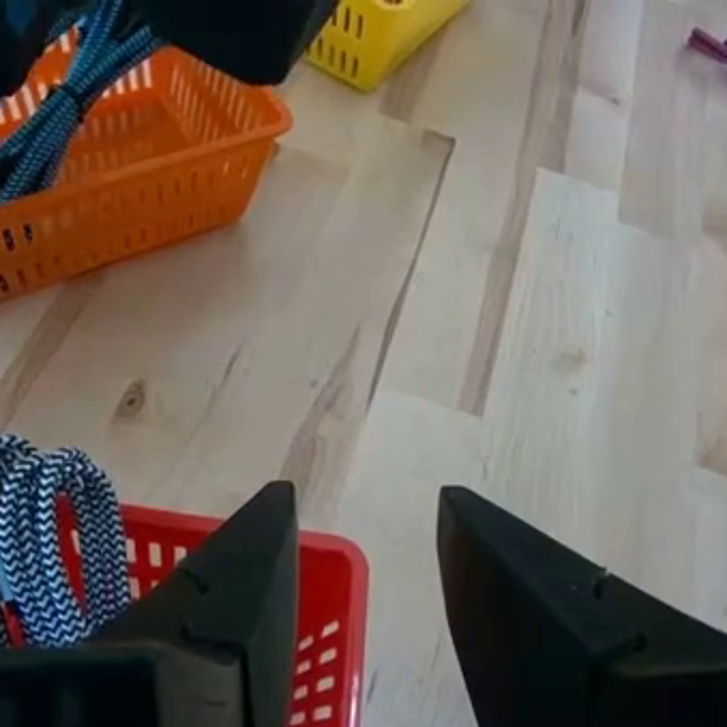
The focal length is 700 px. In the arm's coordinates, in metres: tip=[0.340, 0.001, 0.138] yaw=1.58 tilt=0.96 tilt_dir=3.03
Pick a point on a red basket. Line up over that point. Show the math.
Red basket: pixel (329, 631)
Where the gripper would land: (277, 690)
Offset right in the picture ≈ 0.007 m
Offset up in the picture ≈ 0.005 m
Picture right, in the arm's axes = (cos(yaw), sin(yaw)) = (cos(1.58), sin(1.58)) = (-0.009, 1.000)
Picture up, in the arm's axes = (-sin(yaw), cos(yaw)) = (-1.000, -0.009)
Move = offset right · picture right + offset up · picture up = 0.007 · (-0.009, 1.000) + 0.005 · (-1.000, -0.009) = (-0.005, 0.007) m
Goal = tip + move = (0.340, 0.001) + (-0.005, 0.007) = (0.335, 0.008) m
Length of the move = √((-0.005)² + 0.007²) = 0.009 m
Already lined up (within 0.02 m)? 0.009 < 0.02, so yes
